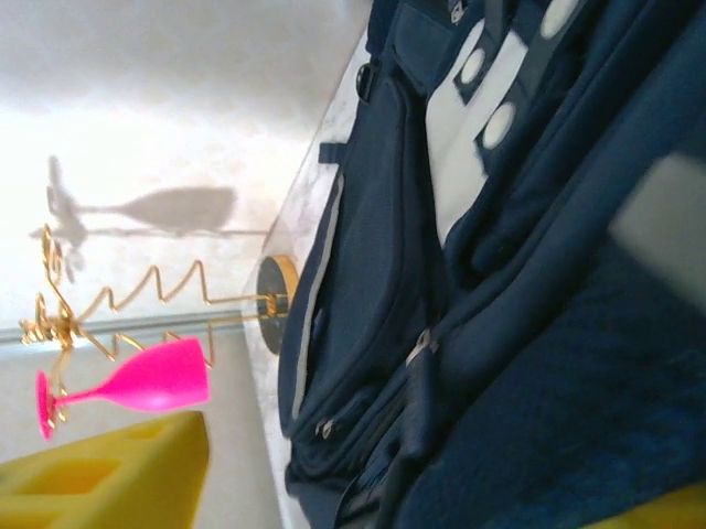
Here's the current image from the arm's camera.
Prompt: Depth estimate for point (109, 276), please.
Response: ~69.2 centimeters

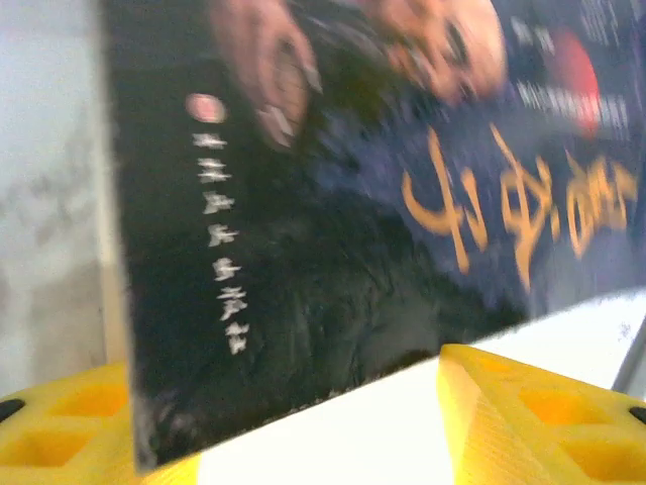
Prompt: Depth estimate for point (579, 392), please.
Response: ~6.8 centimeters

